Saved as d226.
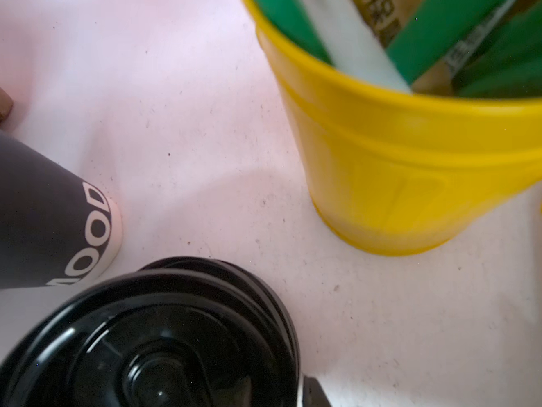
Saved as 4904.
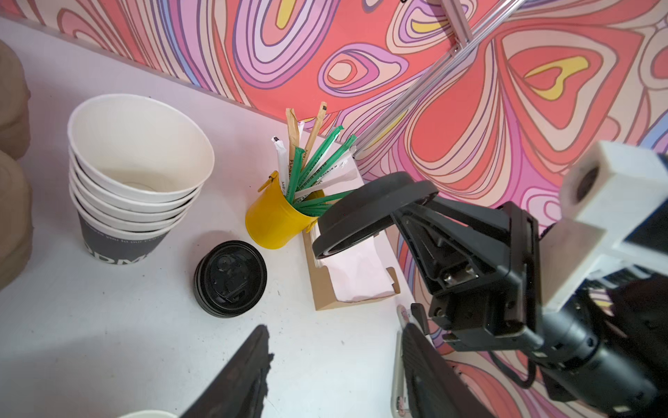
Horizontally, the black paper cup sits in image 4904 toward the left.
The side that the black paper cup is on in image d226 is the left.
